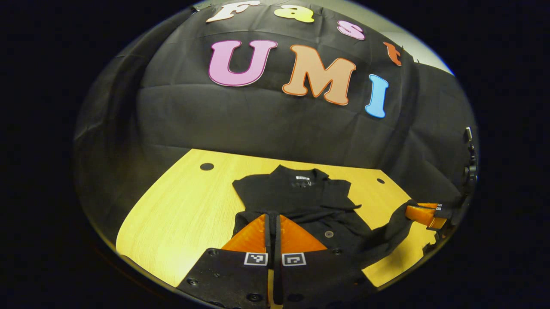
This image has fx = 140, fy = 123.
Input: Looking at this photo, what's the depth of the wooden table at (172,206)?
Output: 23 cm.
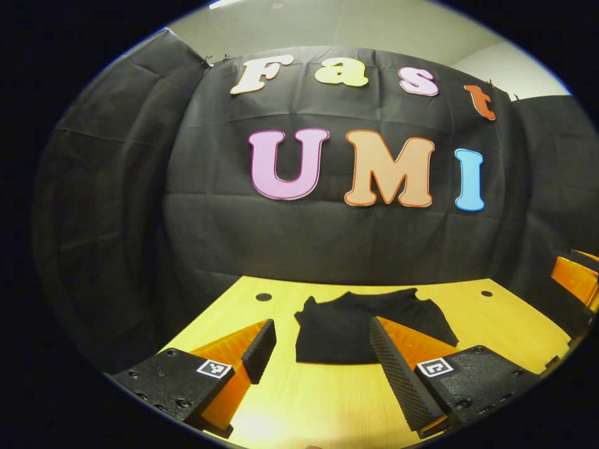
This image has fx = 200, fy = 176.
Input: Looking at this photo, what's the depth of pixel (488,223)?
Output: 53 cm.
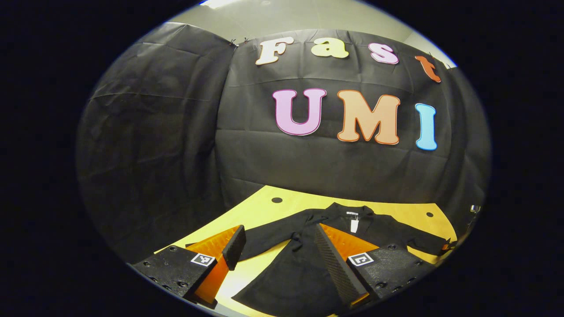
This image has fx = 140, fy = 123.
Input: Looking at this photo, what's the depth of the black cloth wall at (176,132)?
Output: 54 cm.
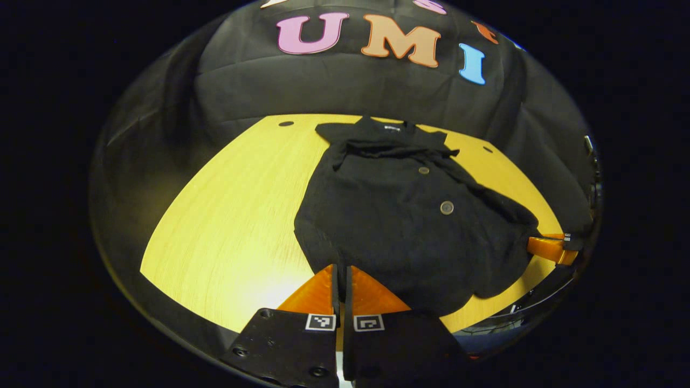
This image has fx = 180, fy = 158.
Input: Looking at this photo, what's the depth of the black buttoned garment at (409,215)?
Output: 22 cm.
